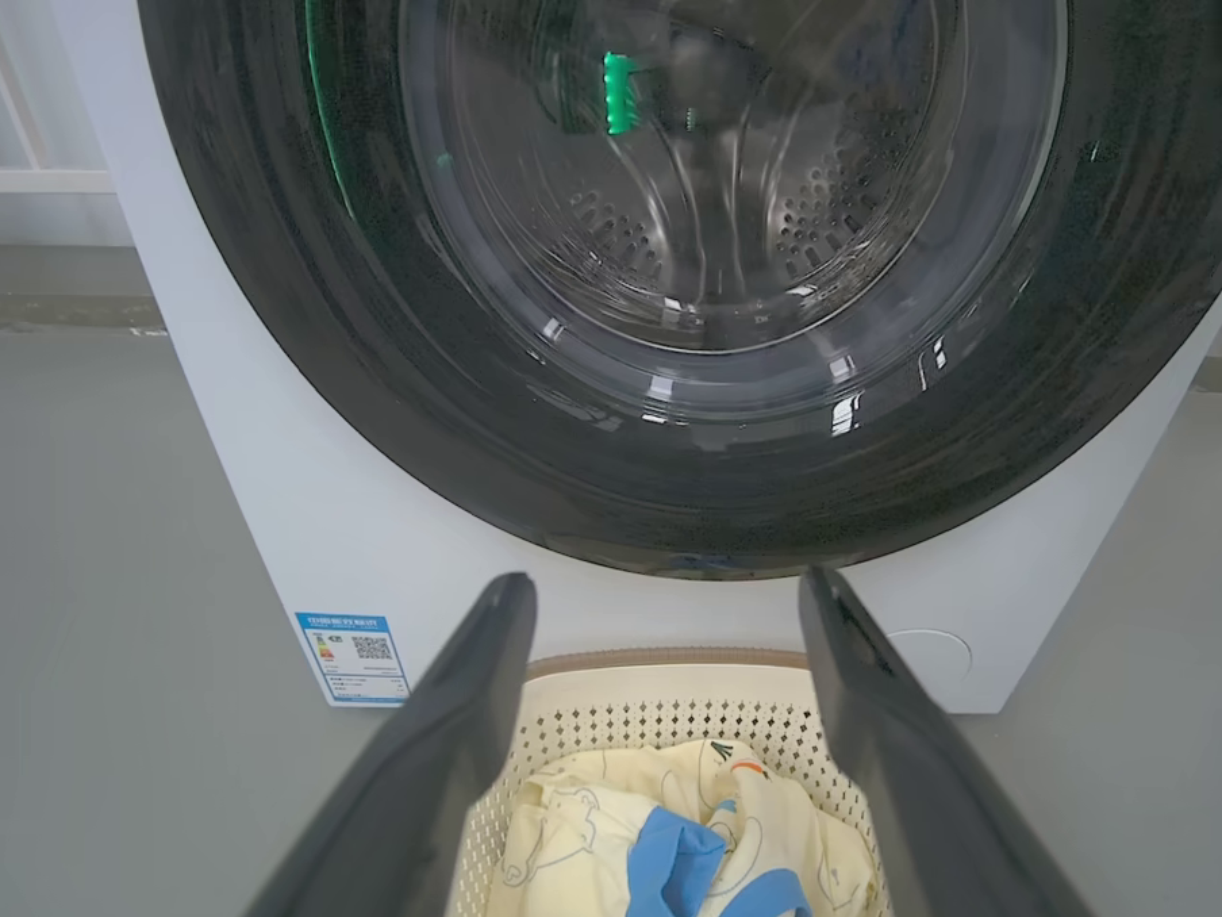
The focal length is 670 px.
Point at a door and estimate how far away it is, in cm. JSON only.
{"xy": [271, 271], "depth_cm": 29.8}
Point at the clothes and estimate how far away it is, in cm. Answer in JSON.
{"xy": [580, 839], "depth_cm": 38.3}
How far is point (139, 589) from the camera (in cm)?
64.2
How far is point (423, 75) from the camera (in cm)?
28.8
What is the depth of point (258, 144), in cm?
27.1
